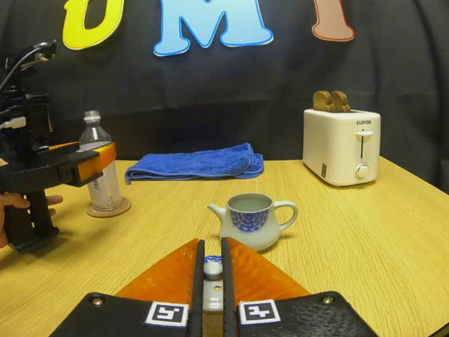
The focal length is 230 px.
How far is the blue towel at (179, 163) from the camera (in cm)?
61.2
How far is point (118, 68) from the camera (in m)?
0.655
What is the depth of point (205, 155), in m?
0.640
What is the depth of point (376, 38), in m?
0.538
